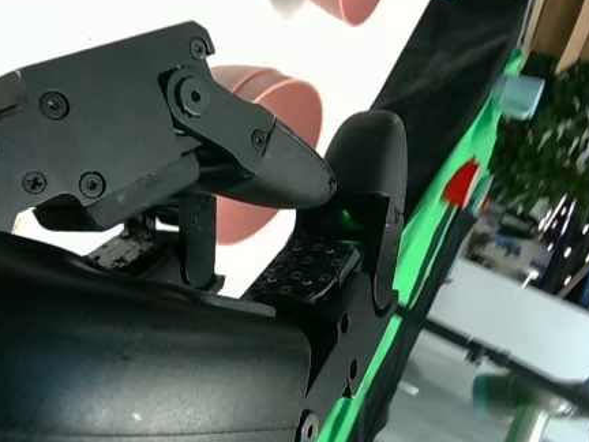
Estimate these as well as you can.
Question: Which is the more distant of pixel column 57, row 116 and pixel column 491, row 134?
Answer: pixel column 491, row 134

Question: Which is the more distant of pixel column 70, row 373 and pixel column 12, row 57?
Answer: pixel column 12, row 57

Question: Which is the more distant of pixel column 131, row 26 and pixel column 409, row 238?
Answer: pixel column 409, row 238

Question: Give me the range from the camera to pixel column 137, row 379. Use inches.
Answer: 2.5

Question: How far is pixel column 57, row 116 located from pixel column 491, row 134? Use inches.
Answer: 48.4

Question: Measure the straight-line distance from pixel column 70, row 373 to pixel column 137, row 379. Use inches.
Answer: 0.3

